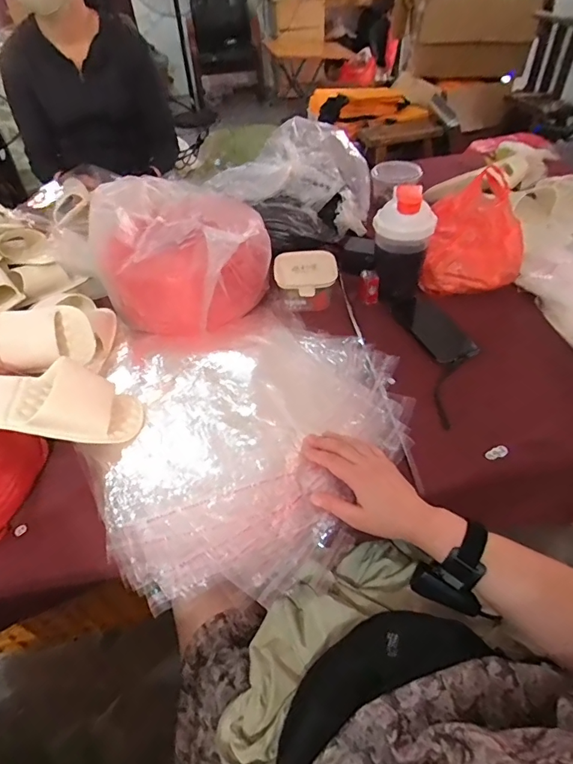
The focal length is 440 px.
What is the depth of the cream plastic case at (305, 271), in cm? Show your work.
Edges: (272, 272), (338, 272)
Actual size ≈ 12.0 cm
Size in pixels = 338 − 272 = 66 px
Depth = focal length × actual size ÷ size in pixels = 440 × 12.0 ÷ 66 = 80.0 cm
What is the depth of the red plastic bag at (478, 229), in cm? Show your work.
Edges: (489, 165), (489, 291)
Actual size ≈ 23.6 cm
Size in pixels = 291 − 165 = 126 px
Depth = focal length × actual size ÷ size in pixels = 440 × 23.6 ÷ 126 = 82.4 cm
